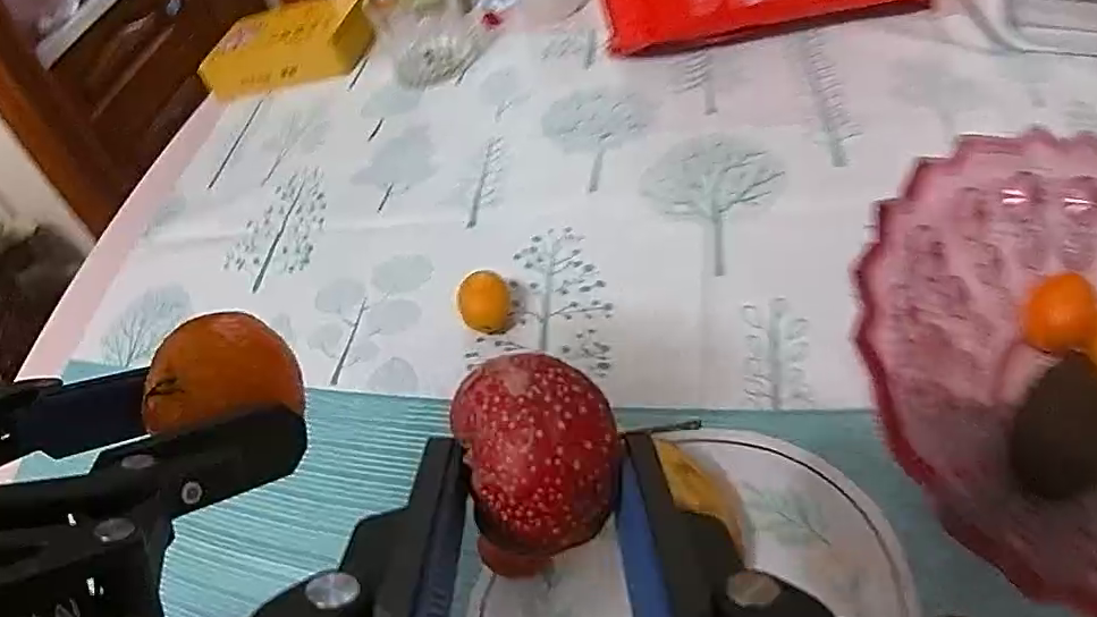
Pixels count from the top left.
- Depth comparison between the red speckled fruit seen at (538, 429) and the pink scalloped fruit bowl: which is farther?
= pink scalloped fruit bowl
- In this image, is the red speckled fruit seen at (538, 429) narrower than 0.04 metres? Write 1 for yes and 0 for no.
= 1
